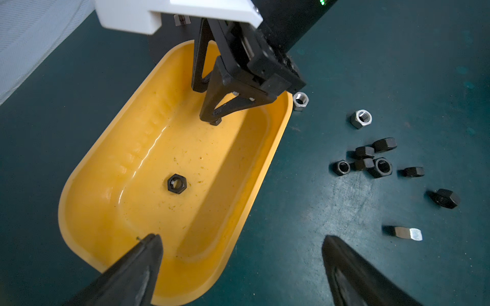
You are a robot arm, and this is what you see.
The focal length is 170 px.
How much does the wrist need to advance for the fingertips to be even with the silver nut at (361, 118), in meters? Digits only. 0.189
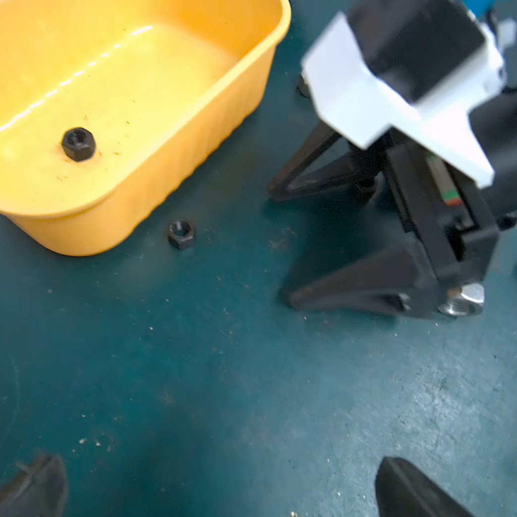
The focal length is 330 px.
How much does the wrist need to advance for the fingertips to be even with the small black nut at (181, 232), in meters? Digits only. 0.157
